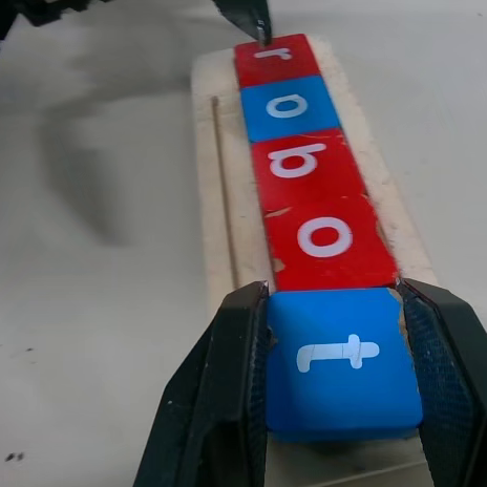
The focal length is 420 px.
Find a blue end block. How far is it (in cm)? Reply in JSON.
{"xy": [341, 373], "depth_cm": 8.3}
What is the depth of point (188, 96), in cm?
17.3
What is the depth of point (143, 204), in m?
0.141
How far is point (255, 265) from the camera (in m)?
0.116
